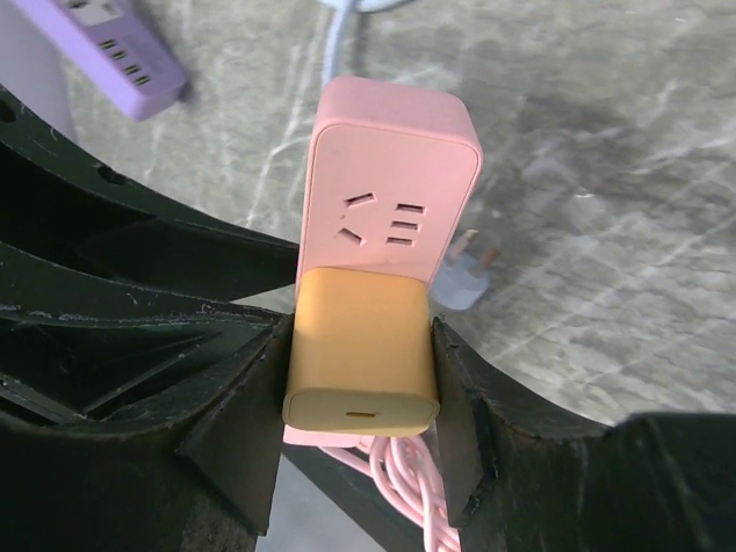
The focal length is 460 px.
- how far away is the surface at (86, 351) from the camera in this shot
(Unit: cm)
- 14.4 centimeters
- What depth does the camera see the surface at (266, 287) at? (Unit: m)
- 0.187 meters
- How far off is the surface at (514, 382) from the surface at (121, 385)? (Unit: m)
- 0.126 meters
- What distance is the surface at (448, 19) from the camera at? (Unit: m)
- 0.212 meters
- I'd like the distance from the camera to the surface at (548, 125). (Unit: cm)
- 20.2 centimeters
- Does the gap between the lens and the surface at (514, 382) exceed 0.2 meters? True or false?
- False
